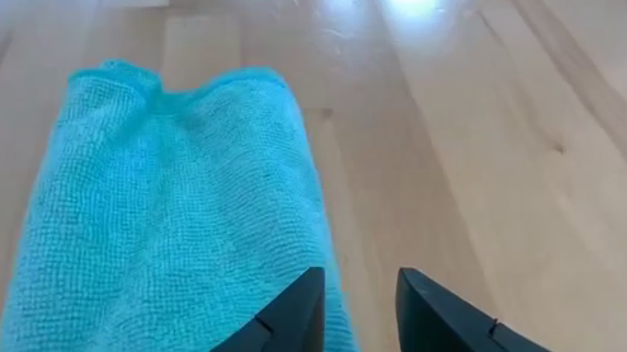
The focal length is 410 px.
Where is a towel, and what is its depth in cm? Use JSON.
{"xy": [175, 229], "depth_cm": 15.7}
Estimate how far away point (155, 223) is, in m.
0.159
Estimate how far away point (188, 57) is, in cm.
24.9
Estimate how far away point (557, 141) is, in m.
0.214
